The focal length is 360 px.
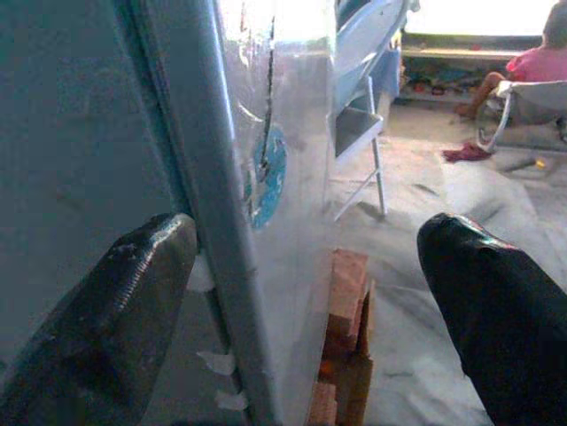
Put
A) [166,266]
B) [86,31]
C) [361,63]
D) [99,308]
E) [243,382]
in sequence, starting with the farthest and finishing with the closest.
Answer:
1. [361,63]
2. [243,382]
3. [86,31]
4. [166,266]
5. [99,308]

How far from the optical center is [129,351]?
0.065 meters

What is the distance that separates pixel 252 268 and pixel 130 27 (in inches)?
6.51

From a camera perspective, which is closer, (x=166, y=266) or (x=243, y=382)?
(x=166, y=266)

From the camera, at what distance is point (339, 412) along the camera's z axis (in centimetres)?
77.6

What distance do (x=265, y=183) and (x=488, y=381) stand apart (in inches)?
8.28

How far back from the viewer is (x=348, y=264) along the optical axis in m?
0.903

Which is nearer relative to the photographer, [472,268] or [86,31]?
[472,268]

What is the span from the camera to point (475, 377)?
7.5 cm

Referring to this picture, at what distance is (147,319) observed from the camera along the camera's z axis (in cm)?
7.1

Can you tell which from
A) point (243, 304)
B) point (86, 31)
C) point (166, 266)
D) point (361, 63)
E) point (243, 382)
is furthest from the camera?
point (361, 63)

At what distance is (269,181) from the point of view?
10.92 inches

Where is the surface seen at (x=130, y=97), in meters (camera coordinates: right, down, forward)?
(-0.082, -0.062, 0.190)

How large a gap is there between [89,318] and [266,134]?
0.692ft

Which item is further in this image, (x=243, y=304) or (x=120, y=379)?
(x=243, y=304)

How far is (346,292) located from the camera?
33.19 inches

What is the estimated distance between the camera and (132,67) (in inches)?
7.05

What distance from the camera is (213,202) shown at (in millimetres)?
224

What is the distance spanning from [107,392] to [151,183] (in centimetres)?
17.9

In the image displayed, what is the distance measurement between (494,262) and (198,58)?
15.6cm

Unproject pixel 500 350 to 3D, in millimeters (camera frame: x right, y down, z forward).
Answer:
(40, 25, 67)

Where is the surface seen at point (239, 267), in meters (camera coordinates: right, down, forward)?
(-0.033, 0.037, 0.259)

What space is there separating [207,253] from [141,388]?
18.4 centimetres
